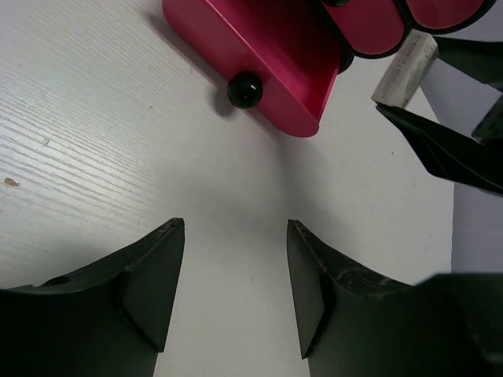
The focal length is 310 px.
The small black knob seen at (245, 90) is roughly 30 millimeters across.
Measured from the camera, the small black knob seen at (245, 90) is 253 millimeters away.
